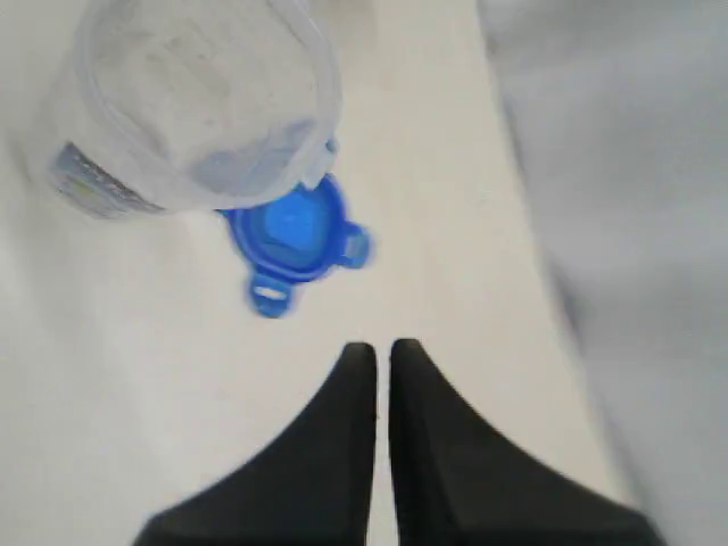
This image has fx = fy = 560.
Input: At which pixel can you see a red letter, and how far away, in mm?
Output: red letter not visible
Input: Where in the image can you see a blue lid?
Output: (294, 233)
